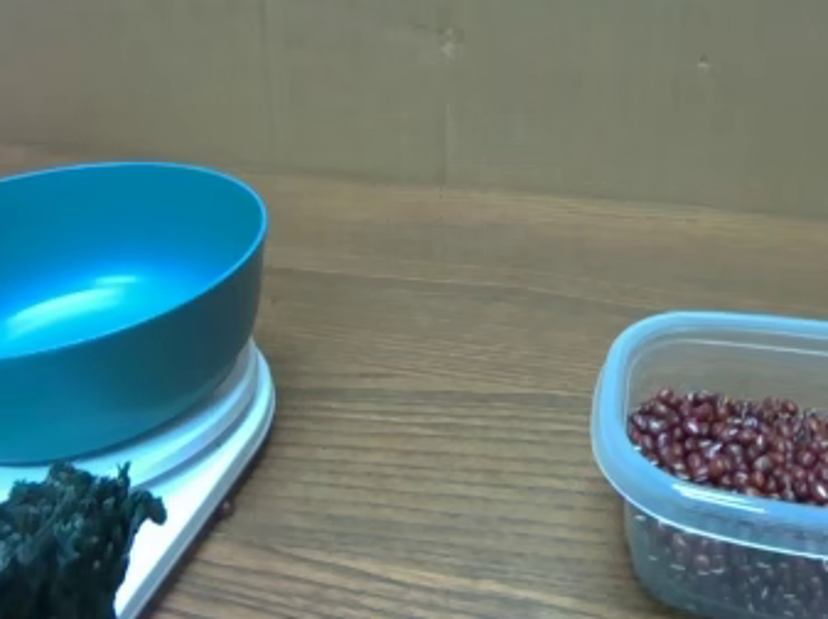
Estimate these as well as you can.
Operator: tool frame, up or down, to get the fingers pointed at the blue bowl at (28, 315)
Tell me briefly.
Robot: Move the gripper down.
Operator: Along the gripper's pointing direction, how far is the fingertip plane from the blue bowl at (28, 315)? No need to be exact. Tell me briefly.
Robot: Roughly 25 cm ahead of the tips.
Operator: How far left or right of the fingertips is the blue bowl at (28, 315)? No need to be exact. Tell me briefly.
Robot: Best guess: 24 cm left.
